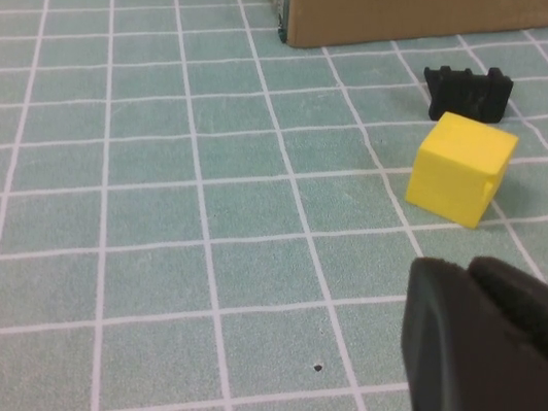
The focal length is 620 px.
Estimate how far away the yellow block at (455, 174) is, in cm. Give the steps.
True size ≈ 5.0 cm
Endpoints: (438, 216), (478, 121)
Apparent size = sqrt((478 - 438)^2 + (216 - 121)^2) = 103 px
Depth = focal length * true size / apparent size = 620 * 5.0 / 103 = 30.1 cm
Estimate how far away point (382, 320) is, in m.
0.274
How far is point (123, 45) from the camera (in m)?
0.445
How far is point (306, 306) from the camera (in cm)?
27.9
